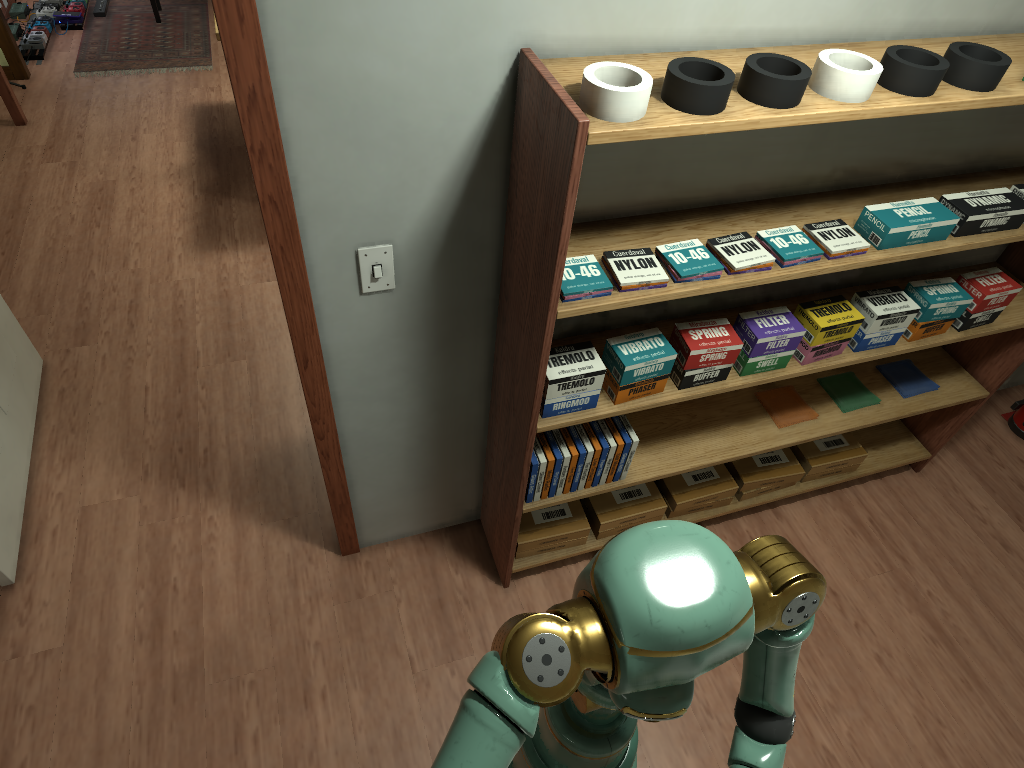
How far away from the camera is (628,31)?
1179mm

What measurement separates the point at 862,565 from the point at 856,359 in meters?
0.930

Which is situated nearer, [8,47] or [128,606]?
[128,606]

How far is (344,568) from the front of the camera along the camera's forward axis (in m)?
2.141

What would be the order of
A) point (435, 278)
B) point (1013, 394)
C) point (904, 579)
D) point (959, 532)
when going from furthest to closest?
point (1013, 394), point (959, 532), point (904, 579), point (435, 278)

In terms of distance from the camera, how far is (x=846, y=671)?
204.5 cm

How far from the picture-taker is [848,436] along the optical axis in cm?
240.7

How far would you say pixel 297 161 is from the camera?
116.0cm

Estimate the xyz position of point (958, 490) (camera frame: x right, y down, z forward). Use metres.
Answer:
(1.741, 0.415, 2.557)

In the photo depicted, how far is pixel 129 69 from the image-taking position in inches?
171.80

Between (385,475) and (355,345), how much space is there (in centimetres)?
54.8

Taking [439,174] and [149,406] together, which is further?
[149,406]

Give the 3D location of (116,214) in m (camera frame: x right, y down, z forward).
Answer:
(-1.994, -0.855, 3.306)

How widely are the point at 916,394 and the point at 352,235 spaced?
6.347 ft

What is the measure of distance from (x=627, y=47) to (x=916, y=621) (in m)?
2.050

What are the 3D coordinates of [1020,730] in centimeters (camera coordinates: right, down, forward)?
(152.6, 104.0, 196.8)

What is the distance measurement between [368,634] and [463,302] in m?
1.115

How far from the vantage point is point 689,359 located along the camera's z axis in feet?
5.136

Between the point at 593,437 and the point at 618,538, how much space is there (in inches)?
37.67

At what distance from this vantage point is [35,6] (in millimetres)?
4932

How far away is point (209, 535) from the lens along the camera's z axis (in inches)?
85.86

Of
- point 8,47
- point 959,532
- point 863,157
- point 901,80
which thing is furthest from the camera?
point 8,47
